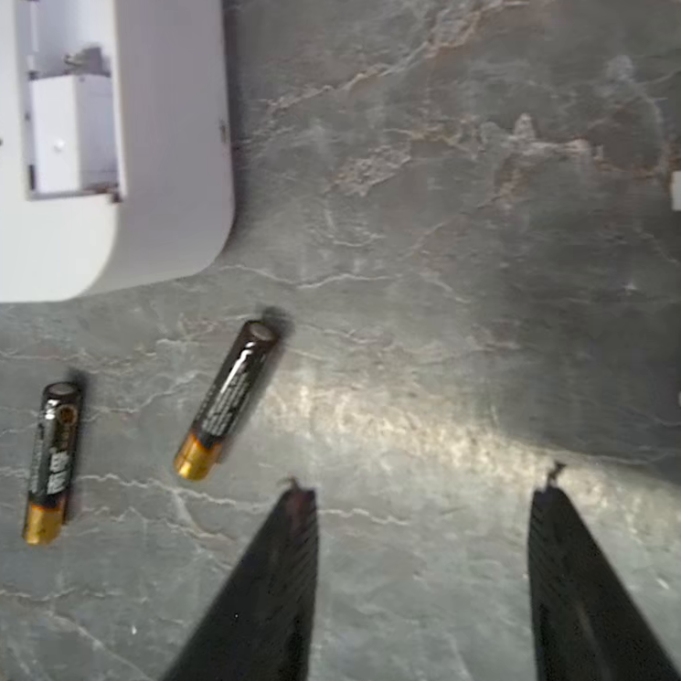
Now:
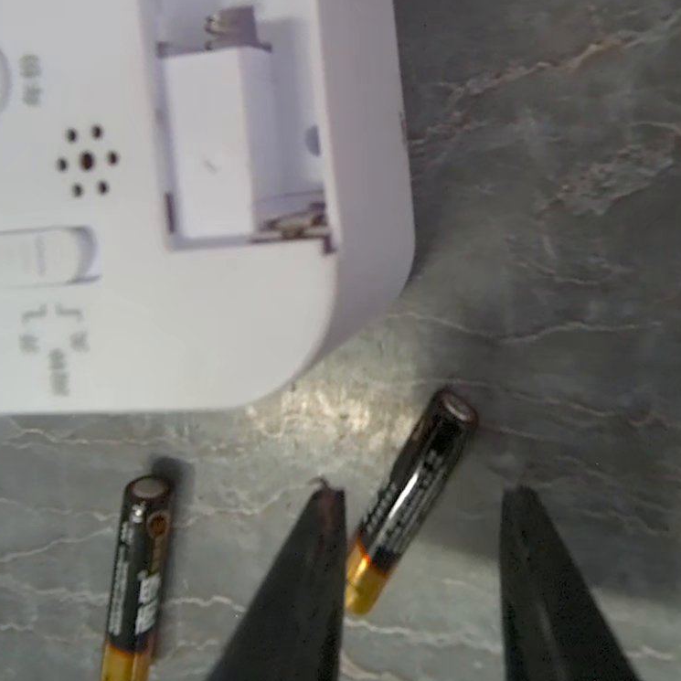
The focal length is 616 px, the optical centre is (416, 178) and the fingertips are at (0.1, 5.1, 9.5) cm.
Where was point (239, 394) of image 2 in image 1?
[66, 292]
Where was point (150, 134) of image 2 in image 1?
[20, 128]
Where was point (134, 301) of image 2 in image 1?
[8, 232]
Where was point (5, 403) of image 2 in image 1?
out of view
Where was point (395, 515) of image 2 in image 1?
[215, 406]
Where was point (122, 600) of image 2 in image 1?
[38, 467]
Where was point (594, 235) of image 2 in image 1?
[359, 210]
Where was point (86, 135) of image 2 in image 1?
out of view
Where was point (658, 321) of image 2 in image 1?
[399, 273]
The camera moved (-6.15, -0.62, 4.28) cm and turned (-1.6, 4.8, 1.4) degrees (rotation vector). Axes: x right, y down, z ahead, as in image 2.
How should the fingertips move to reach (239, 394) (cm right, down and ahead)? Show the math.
Same point in image 1: (66, 292)
Lens distortion: small
Corrected for the turn = (66, 292) rotated by (1.6, -4.8, -1.4) degrees = (-1, 289)
Parallax in x = -1 − 239 = -240 px
Pixels from centre = -1 − 416 = -417 px
Depth = (focal length × move right − pixels from centre × move ahead) ÷ parallax = (616 × (-6.15) − (-417) × 4.28) ÷ (-240) = (-3788.4 − (-1784.76)) ÷ (-240) = -2003.64 ÷ (-240) = 8.3 cm
Right of the camera ≈ -2.4 cm
Down from the camera ≈ 2.7 cm
From the fingertips = (right, down, depth) − fingertips = (-2.4, 2.7, 8.3) − (0.1, 5.1, 9.5) = (-2.5, -2.4, -1.2) cm
Would the fingertips close on that exact spot? no
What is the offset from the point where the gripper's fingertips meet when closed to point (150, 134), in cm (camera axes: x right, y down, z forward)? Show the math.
Same point in image 1: (20, 128)
Lens distortion: small
Corrected for the turn = (20, 128) rotated by (1.6, -4.8, -1.4) degrees = (-60, 118)
Parallax in x = -60 − 150 = -210 px
Pixels from centre = -60 − 416 = -476 px
Depth = (focal length × move right − pixels from centre × move ahead) ÷ parallax = (616 × (-6.15) − (-476) × 4.28) ÷ (-210) = (-3788.4 − (-2037.28)) ÷ (-210) = -1751.12 ÷ (-210) = 8.3 cm
Right of the camera = (x − centre x) × depth ÷ focal length = (150 − 416) × 8.3 ÷ 616 = -3.6 cm
Down from the camera = (y − centre y) × depth ÷ focal length = (134 − 178) × 8.3 ÷ 616 = -0.6 cm
From the fingertips = (right, down, depth) − fingertips = (-3.6, -0.6, 8.3) − (0.1, 5.1, 9.5) = (-3.7, -5.7, -1.2) cm
Would the fingertips close on that exact spot? no
